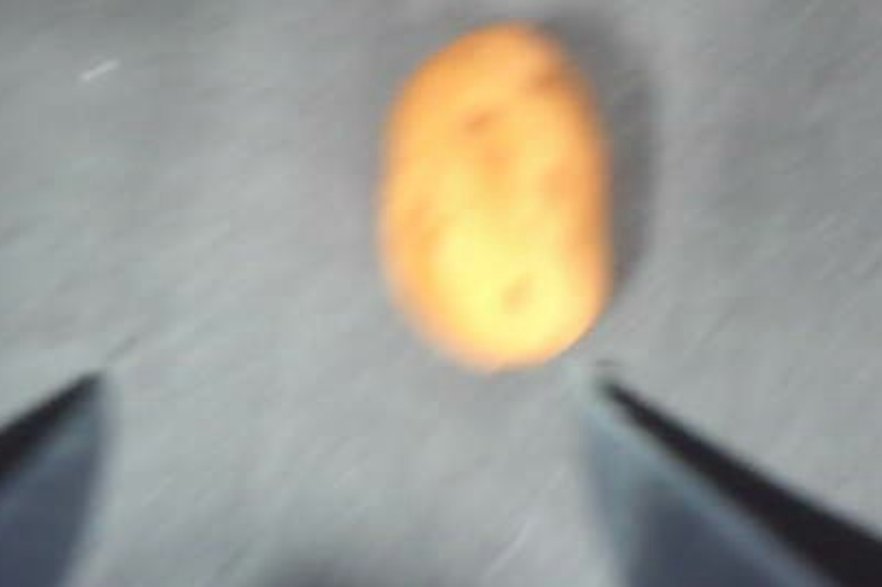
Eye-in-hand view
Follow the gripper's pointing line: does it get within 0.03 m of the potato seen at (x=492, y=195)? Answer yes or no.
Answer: No.
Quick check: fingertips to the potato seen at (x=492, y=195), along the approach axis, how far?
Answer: 12.8 cm.
